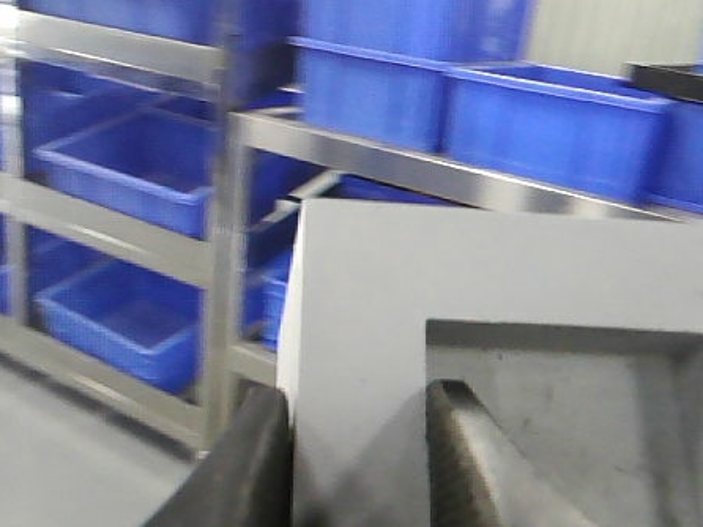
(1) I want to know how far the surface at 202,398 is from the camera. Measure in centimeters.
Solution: 178.2 centimeters
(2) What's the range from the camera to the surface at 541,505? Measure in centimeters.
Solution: 8.4 centimeters
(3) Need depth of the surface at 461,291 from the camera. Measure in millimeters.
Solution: 127 millimeters
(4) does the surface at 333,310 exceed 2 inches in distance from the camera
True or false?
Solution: true
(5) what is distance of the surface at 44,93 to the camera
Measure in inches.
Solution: 80.2 inches
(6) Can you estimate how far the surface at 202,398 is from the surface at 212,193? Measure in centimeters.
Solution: 48.5 centimeters
